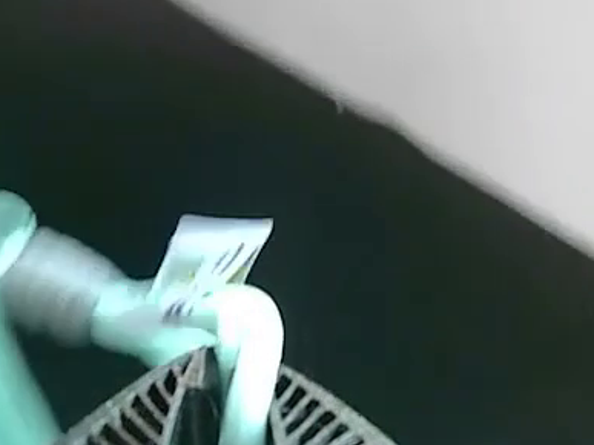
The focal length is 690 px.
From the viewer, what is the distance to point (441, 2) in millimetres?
436

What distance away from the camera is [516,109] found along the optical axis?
445 millimetres

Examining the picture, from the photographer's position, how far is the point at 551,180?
459 millimetres

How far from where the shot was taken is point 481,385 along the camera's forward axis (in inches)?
16.15

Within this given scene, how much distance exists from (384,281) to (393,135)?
13.4 cm

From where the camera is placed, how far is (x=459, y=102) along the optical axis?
1.546ft

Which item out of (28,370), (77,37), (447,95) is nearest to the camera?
(28,370)

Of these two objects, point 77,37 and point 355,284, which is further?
point 77,37

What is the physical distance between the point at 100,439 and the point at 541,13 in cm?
36.7

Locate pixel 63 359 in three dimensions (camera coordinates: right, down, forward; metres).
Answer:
(-0.137, 0.081, 0.401)

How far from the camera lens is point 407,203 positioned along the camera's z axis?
495 mm

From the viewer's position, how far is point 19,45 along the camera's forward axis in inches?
22.81

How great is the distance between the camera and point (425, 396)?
0.403 metres

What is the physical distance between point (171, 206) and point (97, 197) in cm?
5.2

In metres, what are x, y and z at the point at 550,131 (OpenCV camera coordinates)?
(0.156, -0.056, 0.438)

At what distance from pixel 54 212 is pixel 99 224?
0.108ft

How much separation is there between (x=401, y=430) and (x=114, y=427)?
307 mm

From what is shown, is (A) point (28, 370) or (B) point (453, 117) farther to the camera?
(B) point (453, 117)

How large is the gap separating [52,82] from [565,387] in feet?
1.422

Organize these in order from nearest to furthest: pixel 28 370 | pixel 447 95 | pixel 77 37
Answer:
1. pixel 28 370
2. pixel 447 95
3. pixel 77 37

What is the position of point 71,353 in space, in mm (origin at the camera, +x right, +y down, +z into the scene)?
(-134, 78, 404)

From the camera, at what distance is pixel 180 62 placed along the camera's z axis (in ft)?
1.892
